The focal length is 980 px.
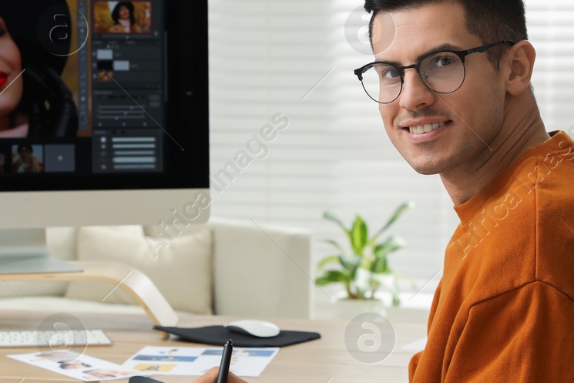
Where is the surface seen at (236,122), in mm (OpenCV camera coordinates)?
(-196, -270, 3799)

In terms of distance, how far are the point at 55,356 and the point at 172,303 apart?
60.6 inches

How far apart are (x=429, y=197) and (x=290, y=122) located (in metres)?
0.60

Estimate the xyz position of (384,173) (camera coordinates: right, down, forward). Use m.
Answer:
(0.37, -0.07, 3.74)

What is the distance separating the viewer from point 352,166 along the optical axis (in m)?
3.76

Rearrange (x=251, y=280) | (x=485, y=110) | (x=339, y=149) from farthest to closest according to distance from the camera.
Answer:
1. (x=339, y=149)
2. (x=251, y=280)
3. (x=485, y=110)

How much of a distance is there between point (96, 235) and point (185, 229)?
321 millimetres

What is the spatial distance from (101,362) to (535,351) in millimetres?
828

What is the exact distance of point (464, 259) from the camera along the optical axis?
3.39 ft

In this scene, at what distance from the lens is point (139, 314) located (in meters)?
2.04

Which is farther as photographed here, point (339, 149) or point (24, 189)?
point (339, 149)

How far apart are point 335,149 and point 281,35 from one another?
0.48 metres

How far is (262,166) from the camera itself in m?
3.79

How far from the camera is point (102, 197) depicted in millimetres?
1864

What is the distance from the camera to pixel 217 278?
10.3 ft

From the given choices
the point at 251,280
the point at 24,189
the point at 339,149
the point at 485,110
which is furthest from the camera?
the point at 339,149

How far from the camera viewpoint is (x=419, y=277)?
372 centimetres

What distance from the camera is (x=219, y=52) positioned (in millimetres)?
3794

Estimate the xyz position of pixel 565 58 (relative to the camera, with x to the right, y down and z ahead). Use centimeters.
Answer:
(101, -49, 364)

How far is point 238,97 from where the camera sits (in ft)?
12.4

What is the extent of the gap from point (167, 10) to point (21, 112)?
13.5 inches

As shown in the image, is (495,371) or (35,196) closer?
(495,371)

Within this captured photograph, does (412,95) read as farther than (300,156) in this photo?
No
